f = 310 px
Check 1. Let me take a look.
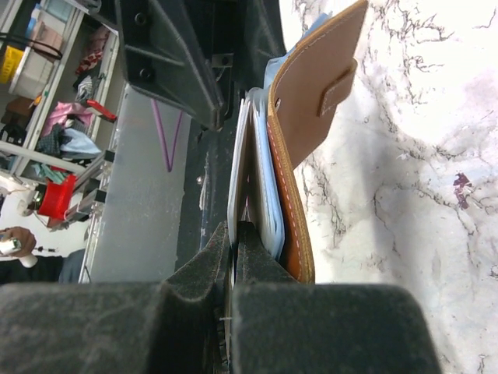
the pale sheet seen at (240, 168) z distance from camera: 11 centimetres
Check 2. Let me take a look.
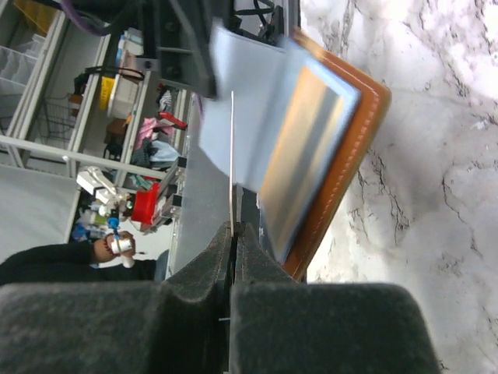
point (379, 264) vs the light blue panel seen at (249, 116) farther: Point (379, 264)
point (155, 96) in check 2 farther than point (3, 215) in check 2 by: 49 centimetres
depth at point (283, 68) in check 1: 12 centimetres
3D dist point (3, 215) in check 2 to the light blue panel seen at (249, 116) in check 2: 273 centimetres
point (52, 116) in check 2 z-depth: 208 centimetres
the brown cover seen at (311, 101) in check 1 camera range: 15 centimetres
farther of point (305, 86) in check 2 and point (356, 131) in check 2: Point (305, 86) in check 2
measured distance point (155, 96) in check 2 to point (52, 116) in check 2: 88 centimetres
